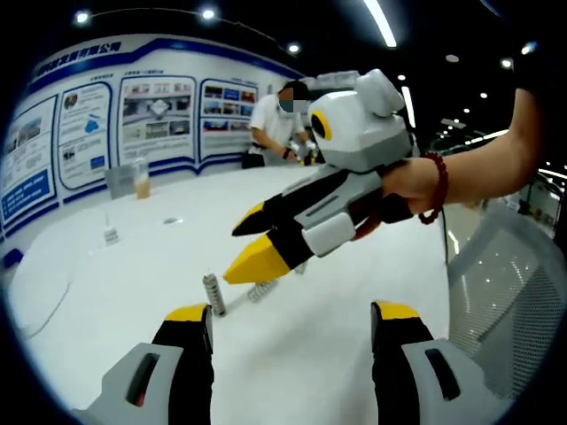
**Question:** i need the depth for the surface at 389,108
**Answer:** 0.104 meters

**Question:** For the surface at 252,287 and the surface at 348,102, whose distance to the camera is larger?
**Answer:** The surface at 252,287

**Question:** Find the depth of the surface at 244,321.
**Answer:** 0.183 meters

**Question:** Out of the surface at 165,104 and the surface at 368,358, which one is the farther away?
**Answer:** The surface at 165,104

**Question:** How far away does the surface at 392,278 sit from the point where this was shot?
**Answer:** 0.248 meters

